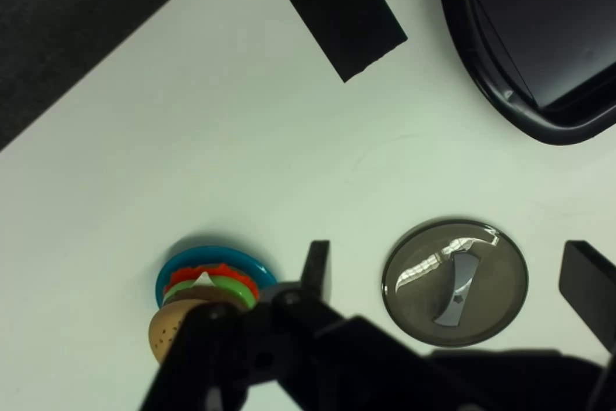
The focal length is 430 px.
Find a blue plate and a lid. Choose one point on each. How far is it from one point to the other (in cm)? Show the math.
Blue plate: at (202, 255), depth ≈ 31.7 cm
Lid: at (455, 280), depth ≈ 32.1 cm
Difference across the image ≈ 19.0 cm
Depth difference = 32.1 - 31.7 = 0.4 cm
Straight-line distance = √(difference across the image² + depth difference²) = √(19.0² + 0.4²) = 19.0 cm
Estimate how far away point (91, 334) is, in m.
0.368
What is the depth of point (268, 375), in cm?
11.6
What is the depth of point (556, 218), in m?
0.316
